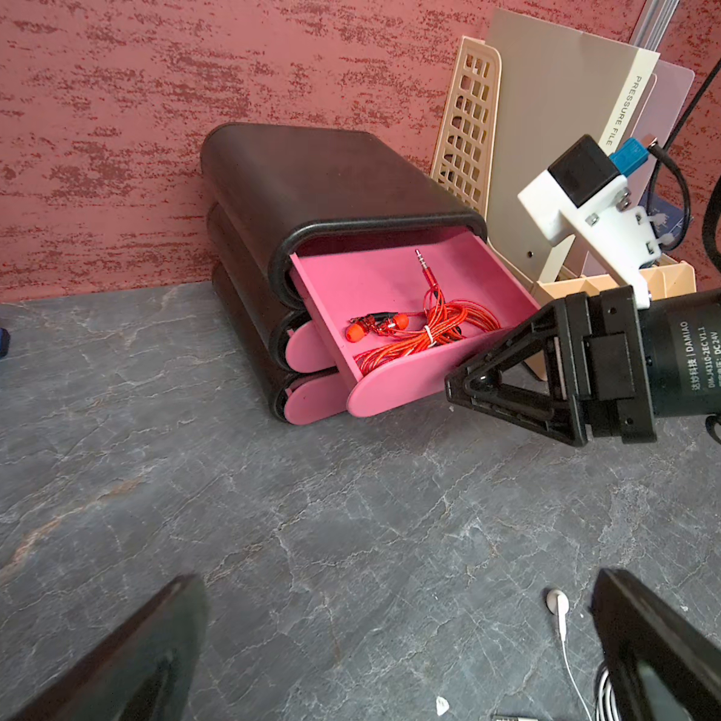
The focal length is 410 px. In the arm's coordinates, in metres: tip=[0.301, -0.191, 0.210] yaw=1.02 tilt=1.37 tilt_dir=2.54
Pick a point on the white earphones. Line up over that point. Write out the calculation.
White earphones: at (557, 608)
Spot straight below the gripper: below the image
Offset right in the image ≈ 0.159 m
Offset up in the image ≈ 0.083 m
Image right, in the arm's axes = (cos(yaw), sin(yaw)) = (cos(1.02), sin(1.02)) = (0.523, 0.852)
Image up, in the arm's axes = (-sin(yaw), cos(yaw)) = (-0.852, 0.523)
Move = offset right × image right + offset up × image up = 0.159 × (0.523, 0.852) + 0.083 × (-0.852, 0.523) = (0.012, 0.179) m
Target = tip + move = (0.301, -0.191) + (0.012, 0.179) = (0.313, -0.012) m
Distance to move = √(0.012² + 0.179²) = 0.179 m
Already lined up (within 0.02 m)? 0.179 ≥ 0.02, so no
